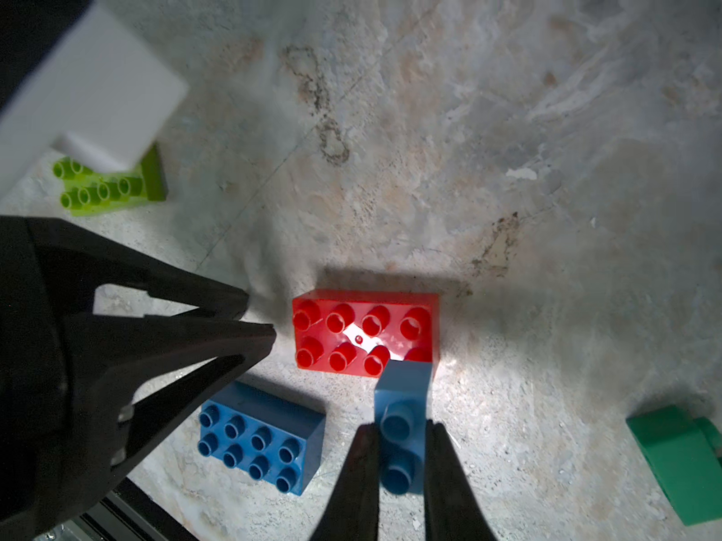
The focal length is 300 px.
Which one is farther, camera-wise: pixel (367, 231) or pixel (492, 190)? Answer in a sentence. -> My answer is pixel (367, 231).
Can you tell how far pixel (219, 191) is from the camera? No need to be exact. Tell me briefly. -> Roughly 0.16 m from the viewpoint.
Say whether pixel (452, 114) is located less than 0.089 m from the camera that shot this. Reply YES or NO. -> NO
